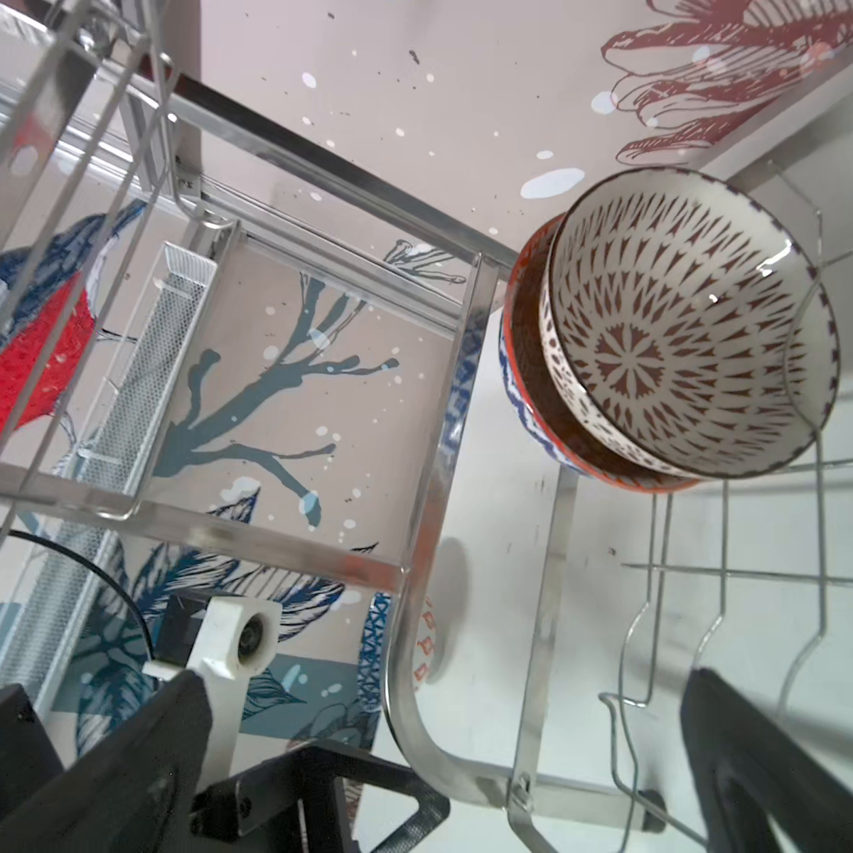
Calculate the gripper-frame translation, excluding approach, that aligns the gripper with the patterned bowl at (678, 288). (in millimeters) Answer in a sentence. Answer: The planar move that aligns the end effector with the patterned bowl at (678, 288) is 106 millimetres to the right and 40 millimetres up.
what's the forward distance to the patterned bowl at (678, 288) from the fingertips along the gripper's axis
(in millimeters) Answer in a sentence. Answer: Along the tool axis, the patterned bowl at (678, 288) sits beyond the tool tip by 154 millimetres.
